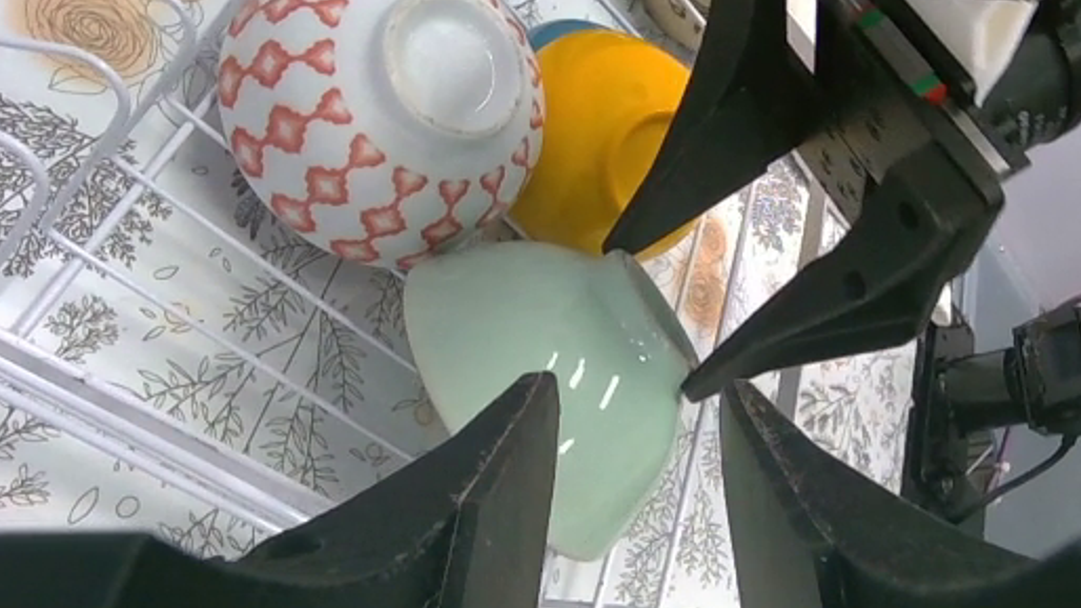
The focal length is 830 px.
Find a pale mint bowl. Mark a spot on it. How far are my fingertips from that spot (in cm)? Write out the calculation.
Where the fingertips would meet: at (636, 393), depth ≈ 14.9 cm
Pale mint bowl: at (499, 312), depth ≈ 24.9 cm
Ahead = object depth - fingertip depth = 24.9 - 14.9 = 10.0 cm
Right of the fingertips ≈ -4.2 cm
Down from the fingertips ≈ -1.2 cm
Total distance = √(ahead² + right² + down²) = √(10.0² + (-4.2)² + (-1.2)²) = 10.9 cm
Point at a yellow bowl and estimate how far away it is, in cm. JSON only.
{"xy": [610, 85], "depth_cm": 34.2}
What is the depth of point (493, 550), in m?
0.091
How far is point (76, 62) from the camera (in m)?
0.264
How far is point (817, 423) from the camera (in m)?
0.536
